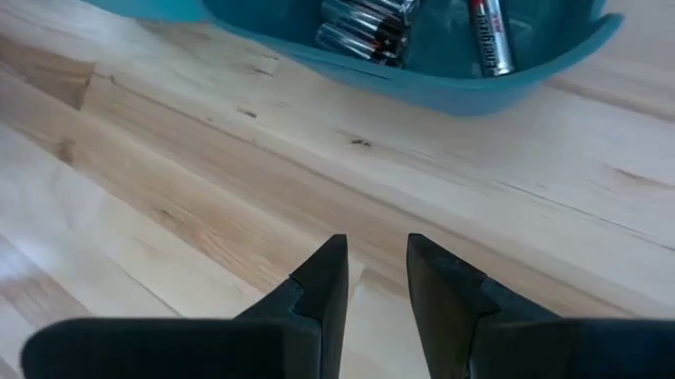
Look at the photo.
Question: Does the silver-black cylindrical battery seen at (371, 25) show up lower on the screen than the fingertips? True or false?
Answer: false

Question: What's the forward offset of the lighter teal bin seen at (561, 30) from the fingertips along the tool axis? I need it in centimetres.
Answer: roughly 6.0 centimetres

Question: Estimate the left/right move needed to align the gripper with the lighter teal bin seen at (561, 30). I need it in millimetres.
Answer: 81 millimetres right

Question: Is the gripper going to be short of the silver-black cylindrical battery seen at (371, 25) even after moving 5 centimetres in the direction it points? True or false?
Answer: true

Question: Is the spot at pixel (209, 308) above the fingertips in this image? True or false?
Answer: false

